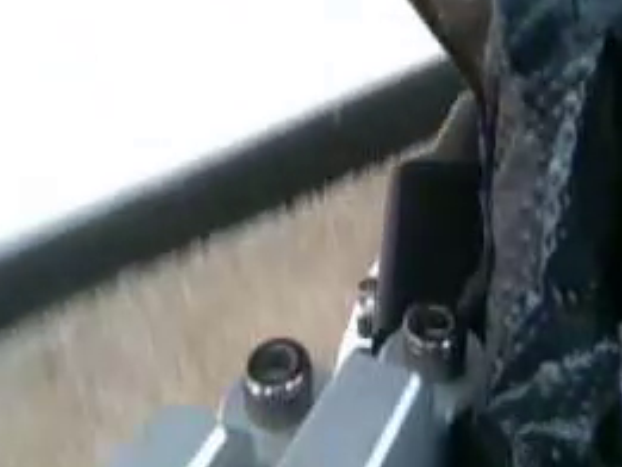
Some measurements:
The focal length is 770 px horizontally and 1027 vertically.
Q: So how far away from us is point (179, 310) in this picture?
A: 50.7 centimeters
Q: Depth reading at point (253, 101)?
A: 48.1 centimeters
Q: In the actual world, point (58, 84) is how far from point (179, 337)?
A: 13.7 centimeters
